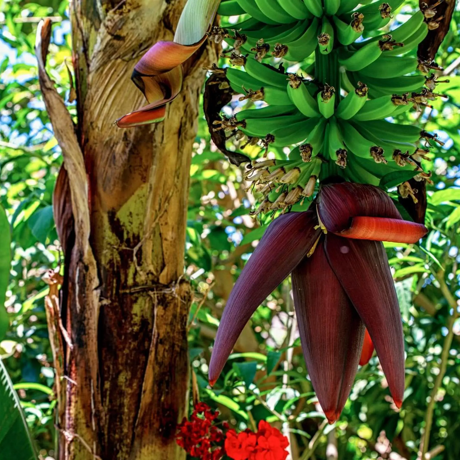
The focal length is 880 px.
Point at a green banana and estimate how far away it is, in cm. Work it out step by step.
Location: (393, 83)
Opposite edges: (353, 78), (424, 85)
Size in the image = √((424 - 353)² + (85 - 78)²) = 71 px
Real size ≈ 9.5 cm
Distance from the camera = focal length · real size / size in the image = 880 · 9.5 / 71 = 117.7 cm
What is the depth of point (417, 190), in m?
1.142
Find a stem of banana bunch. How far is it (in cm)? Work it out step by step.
Location: (333, 80)
Opposite edges: (326, 54), (330, 176)
Size in the image = √((330 - 326)² + (176 - 54)²) = 122 px
Real size ≈ 15.9 cm
Distance from the camera = focal length · real size / size in the image = 880 · 15.9 / 122 = 114.7 cm
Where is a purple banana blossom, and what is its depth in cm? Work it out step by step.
Location: (330, 289)
Opposite edges: (328, 420), (350, 183)
Size in the image = √((350 - 328)² + (420 - 183)²) = 238 px
Real size ≈ 27.1 cm
Distance from the camera = focal length · real size / size in the image = 880 · 27.1 / 238 = 100.2 cm
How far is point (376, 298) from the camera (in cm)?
98.5
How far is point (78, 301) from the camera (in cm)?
136.5
